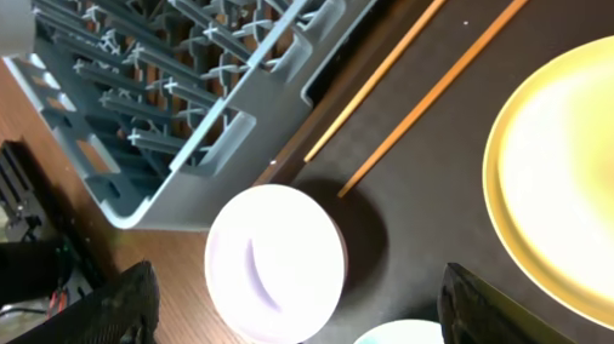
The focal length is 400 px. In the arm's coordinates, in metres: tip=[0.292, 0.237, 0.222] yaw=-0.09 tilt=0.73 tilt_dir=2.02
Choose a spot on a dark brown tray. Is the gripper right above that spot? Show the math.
Dark brown tray: at (431, 216)
Where the gripper would land: (419, 249)
Offset right in the picture ≈ 0.010 m
Offset up in the picture ≈ 0.025 m
Picture right, in the arm's axes = (cos(yaw), sin(yaw)) = (cos(-0.09), sin(-0.09)) = (0.996, -0.090)
Picture up, in the arm's axes = (-sin(yaw), cos(yaw)) = (0.090, 0.996)
Move = offset right × picture right + offset up × picture up = 0.010 × (0.996, -0.090) + 0.025 × (0.090, 0.996) = (0.012, 0.024) m
Target = tip + move = (0.292, 0.237) + (0.012, 0.024) = (0.304, 0.261) m
Length of the move = √(0.012² + 0.024²) = 0.027 m
Lined up (within 0.02 m)? 0.027 ≥ 0.02, so no
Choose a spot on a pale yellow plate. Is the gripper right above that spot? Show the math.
Pale yellow plate: at (601, 179)
Where the gripper would land: (419, 249)
Offset right in the picture ≈ 0.117 m
Offset up in the picture ≈ 0.048 m
Picture right, in the arm's axes = (cos(yaw), sin(yaw)) = (cos(-0.09), sin(-0.09)) = (0.996, -0.090)
Picture up, in the arm's axes = (-sin(yaw), cos(yaw)) = (0.090, 0.996)
Move = offset right × picture right + offset up × picture up = 0.117 × (0.996, -0.090) + 0.048 × (0.090, 0.996) = (0.121, 0.037) m
Target = tip + move = (0.292, 0.237) + (0.121, 0.037) = (0.413, 0.274) m
Length of the move = √(0.121² + 0.037²) = 0.127 m
Lined up (within 0.02 m)? 0.127 ≥ 0.02, so no
